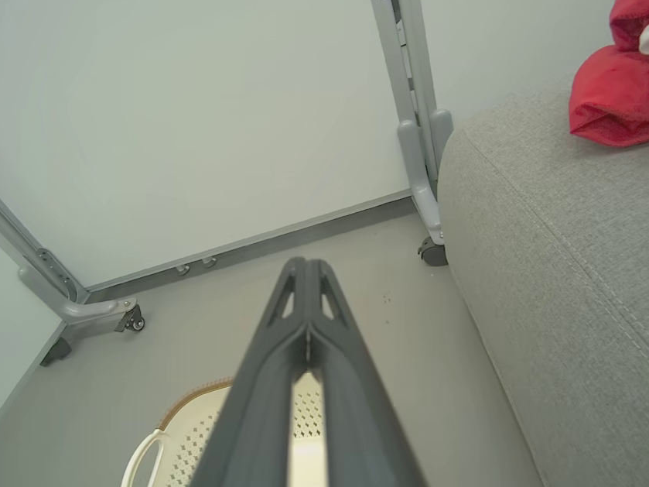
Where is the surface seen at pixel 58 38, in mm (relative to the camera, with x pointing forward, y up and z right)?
(660, 389, -503)

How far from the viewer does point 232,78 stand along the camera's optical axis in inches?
28.47

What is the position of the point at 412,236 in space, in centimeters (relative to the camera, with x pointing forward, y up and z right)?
(85.5, 1.5, 19.2)

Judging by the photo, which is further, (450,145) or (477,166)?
(450,145)

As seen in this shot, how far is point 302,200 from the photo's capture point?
0.89m

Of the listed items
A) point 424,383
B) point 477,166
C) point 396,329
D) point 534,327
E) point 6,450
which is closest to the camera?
point 534,327

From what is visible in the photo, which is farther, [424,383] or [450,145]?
[424,383]

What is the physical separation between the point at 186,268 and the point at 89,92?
51.1cm

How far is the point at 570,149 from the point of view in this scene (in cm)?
33.9

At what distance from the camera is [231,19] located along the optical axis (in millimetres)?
666

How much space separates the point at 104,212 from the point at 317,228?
533 millimetres

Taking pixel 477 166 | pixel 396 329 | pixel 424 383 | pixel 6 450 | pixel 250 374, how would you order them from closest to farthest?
1. pixel 250 374
2. pixel 477 166
3. pixel 424 383
4. pixel 396 329
5. pixel 6 450

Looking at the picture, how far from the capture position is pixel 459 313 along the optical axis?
2.179 feet

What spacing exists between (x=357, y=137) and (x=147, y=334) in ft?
2.23

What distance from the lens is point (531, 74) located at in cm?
73.9

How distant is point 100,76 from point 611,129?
813mm

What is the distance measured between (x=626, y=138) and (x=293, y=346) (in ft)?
1.11

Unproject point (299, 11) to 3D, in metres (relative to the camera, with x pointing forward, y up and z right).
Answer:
(0.666, 0.415, -0.044)

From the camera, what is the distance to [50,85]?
2.319 feet

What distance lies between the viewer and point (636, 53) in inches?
11.46

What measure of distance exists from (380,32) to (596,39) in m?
0.39

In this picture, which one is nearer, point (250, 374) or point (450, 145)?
point (250, 374)

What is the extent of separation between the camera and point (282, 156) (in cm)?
82.1
